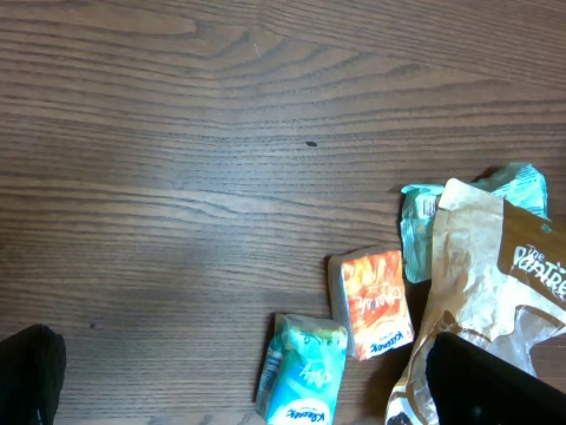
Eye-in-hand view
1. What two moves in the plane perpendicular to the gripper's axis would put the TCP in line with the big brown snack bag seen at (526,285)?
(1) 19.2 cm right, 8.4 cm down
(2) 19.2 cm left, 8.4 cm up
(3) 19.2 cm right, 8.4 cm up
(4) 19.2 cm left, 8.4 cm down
1
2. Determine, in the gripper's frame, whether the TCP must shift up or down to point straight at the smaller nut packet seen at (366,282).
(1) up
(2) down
2
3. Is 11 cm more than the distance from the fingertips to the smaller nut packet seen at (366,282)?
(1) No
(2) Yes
1
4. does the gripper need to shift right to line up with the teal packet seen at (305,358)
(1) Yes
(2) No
1
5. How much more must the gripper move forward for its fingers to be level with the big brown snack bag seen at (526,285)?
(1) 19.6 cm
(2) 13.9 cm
2
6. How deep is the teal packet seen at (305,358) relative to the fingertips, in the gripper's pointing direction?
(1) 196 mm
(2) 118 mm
2
